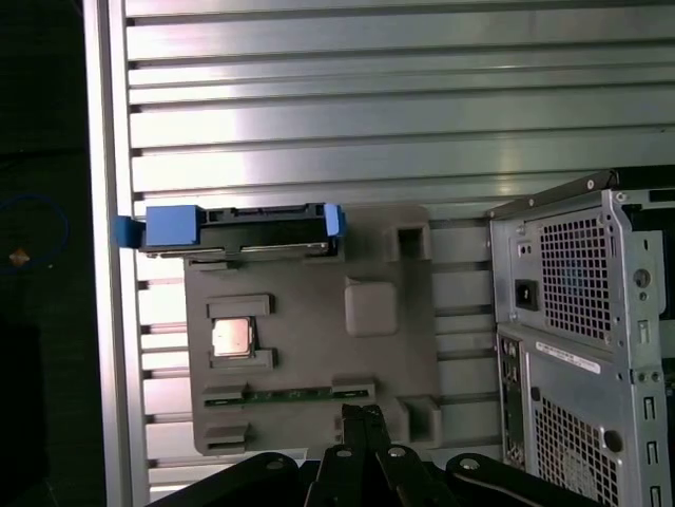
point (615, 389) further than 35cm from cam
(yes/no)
no
